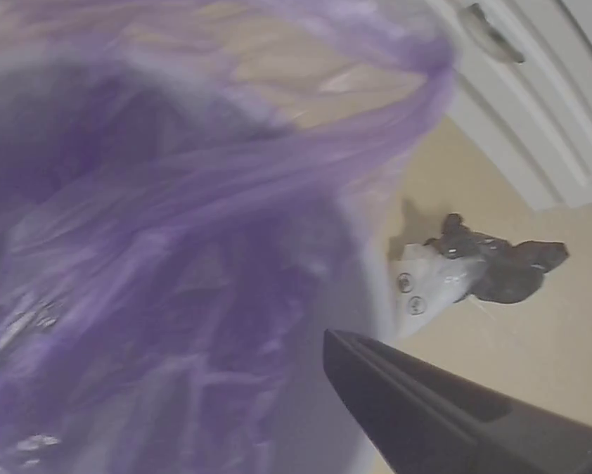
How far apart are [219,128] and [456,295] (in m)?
0.421

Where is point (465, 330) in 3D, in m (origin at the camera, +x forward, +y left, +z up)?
(0.590, -0.266, -0.147)

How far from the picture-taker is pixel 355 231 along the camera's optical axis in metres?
0.159

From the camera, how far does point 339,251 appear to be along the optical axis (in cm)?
16.4

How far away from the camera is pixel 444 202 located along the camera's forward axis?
594 mm

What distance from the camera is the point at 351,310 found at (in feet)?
0.537

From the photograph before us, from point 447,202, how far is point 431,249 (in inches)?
5.95

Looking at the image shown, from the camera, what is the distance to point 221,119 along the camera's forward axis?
0.456 ft

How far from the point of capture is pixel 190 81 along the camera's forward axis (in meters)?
0.125

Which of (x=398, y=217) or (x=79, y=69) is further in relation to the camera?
(x=398, y=217)

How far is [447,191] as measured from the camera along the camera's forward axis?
60.2 centimetres

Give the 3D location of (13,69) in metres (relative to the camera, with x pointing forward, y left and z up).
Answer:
(0.087, 0.091, 0.055)

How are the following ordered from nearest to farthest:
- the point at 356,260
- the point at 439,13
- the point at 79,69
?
the point at 79,69 → the point at 356,260 → the point at 439,13

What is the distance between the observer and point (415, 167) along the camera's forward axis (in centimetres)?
56.7

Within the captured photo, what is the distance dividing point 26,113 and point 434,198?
1.866 ft

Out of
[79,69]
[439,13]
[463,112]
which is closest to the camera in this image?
[79,69]

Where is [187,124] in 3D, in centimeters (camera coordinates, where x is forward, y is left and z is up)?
(13.7, 4.2, 4.5)

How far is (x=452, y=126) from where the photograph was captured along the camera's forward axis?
641 mm

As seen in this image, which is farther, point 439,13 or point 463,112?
point 463,112

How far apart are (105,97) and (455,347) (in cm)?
59.7

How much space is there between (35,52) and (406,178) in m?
0.523

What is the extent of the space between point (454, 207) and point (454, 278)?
181 mm
